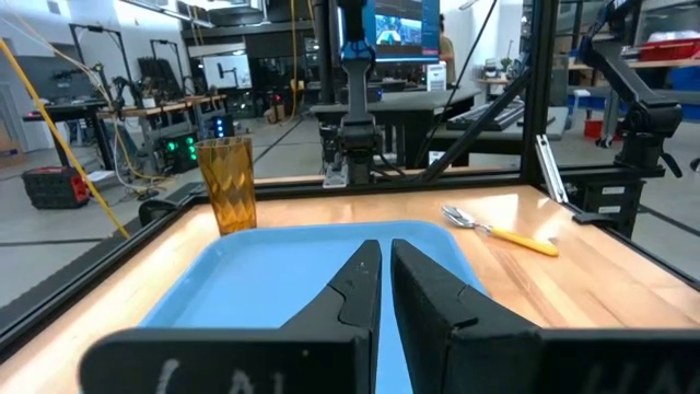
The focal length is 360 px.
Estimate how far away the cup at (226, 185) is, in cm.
52.4
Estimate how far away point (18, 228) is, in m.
3.34
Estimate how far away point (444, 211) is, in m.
0.62
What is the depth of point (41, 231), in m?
3.21
